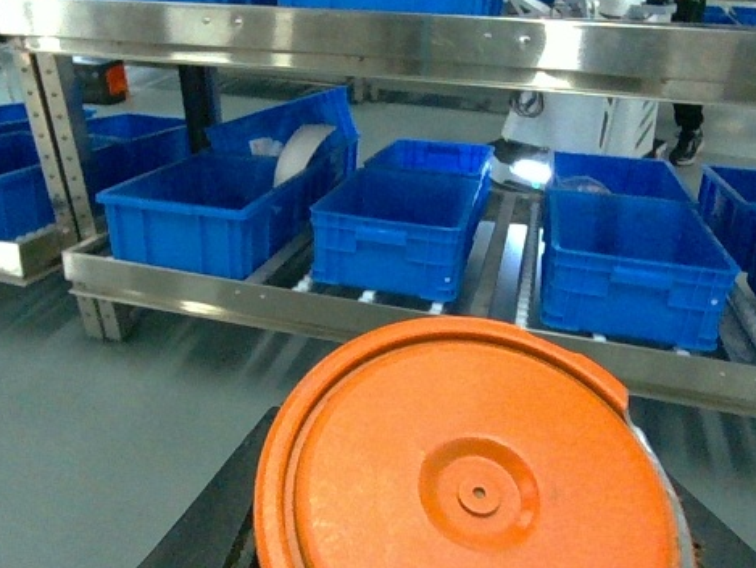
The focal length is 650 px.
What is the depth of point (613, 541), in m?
0.067
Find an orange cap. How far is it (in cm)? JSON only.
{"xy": [460, 486], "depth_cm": 6.7}
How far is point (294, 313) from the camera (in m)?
1.394
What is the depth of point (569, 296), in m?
1.271
